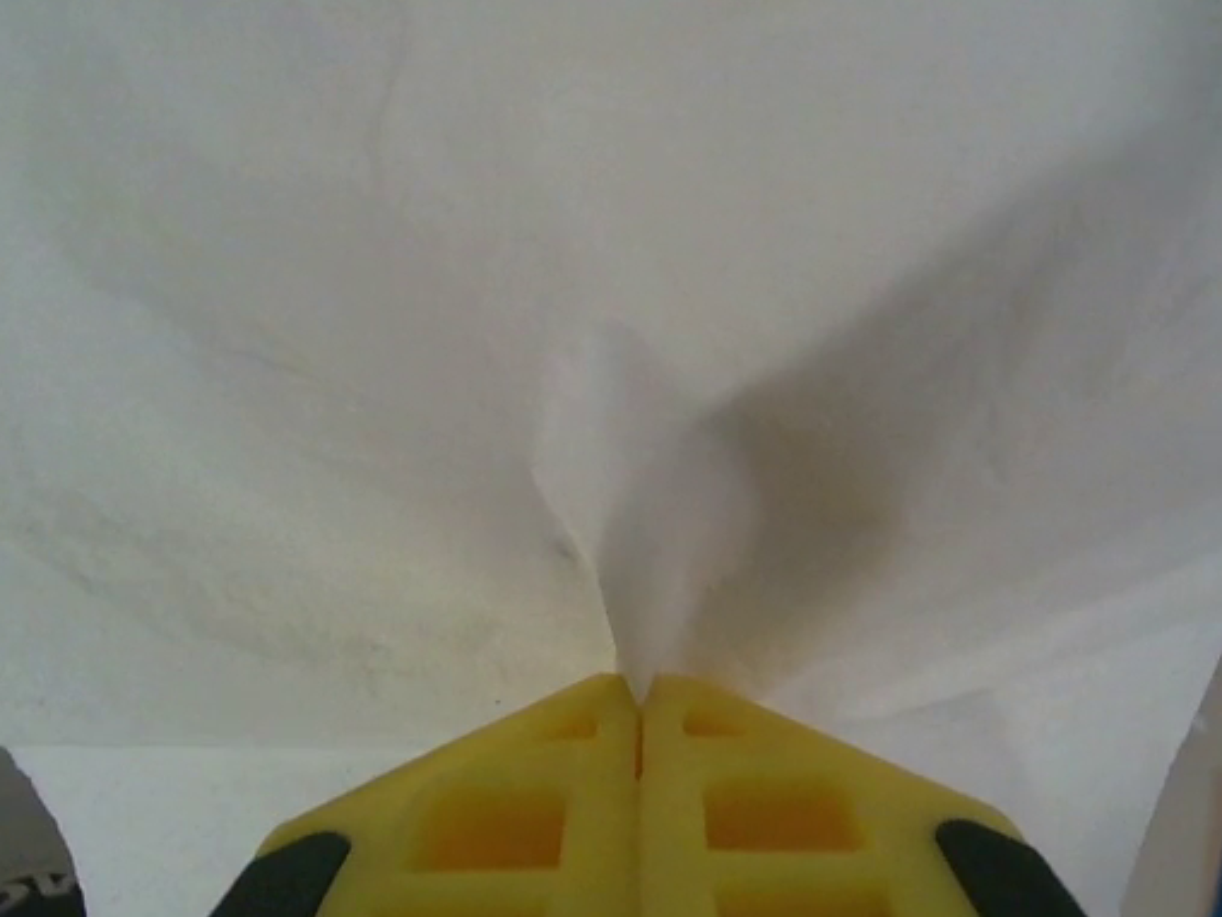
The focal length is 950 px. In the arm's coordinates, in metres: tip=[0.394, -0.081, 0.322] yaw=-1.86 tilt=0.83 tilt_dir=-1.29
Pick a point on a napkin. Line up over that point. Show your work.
Napkin: at (578, 229)
Where the gripper would land: (325, 587)
Error right in the image ≈ 0.045 m
Error up in the image ≈ 0.057 m
Image right, in the arm's axes = (cos(yaw), sin(yaw)) = (cos(-1.86), sin(-1.86)) = (-0.285, -0.958)
Image up, in the arm's axes = (-sin(yaw), cos(yaw)) = (0.958, -0.285)
Move = error right × image right + error up × image up = 0.045 × (-0.285, -0.958) + 0.057 × (0.958, -0.285) = (0.042, -0.059) m
Target = tip + move = (0.394, -0.081) + (0.042, -0.059) = (0.436, -0.140) m
Length of the move = √(0.042² + (-0.059)²) = 0.072 m
Lined up before moving (within 0.02 m)? 0.072 ≥ 0.02, so no
